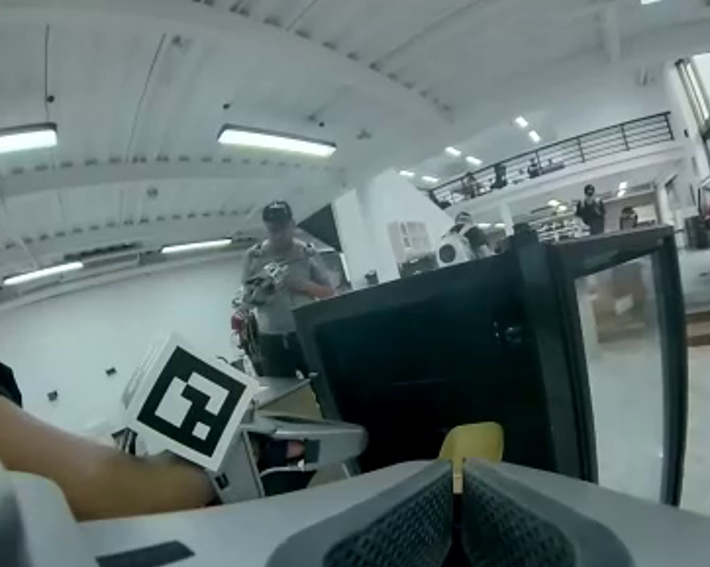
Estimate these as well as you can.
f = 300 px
The point at (244, 465) is at a depth of 0.2m.
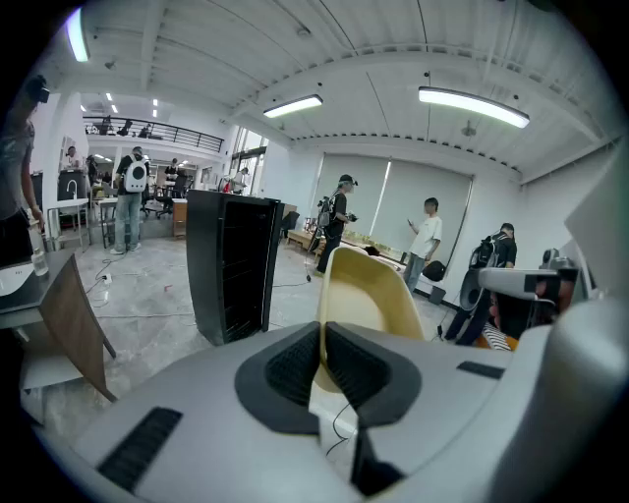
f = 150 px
The point at (364, 301) is at a depth of 0.2m.
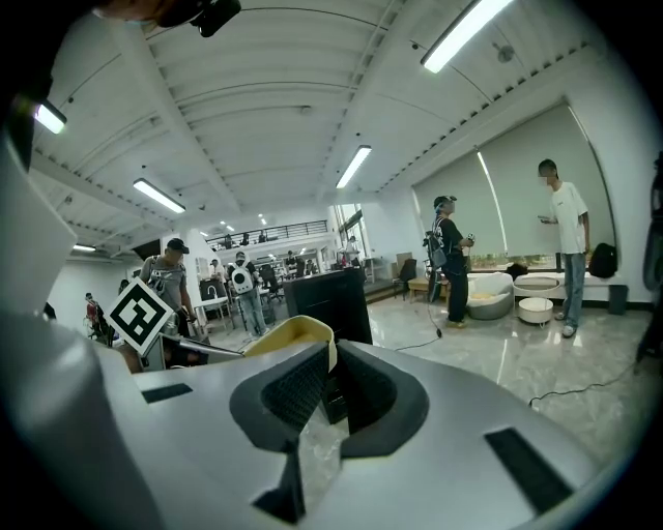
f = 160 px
The point at (267, 268) is at a depth of 4.0m.
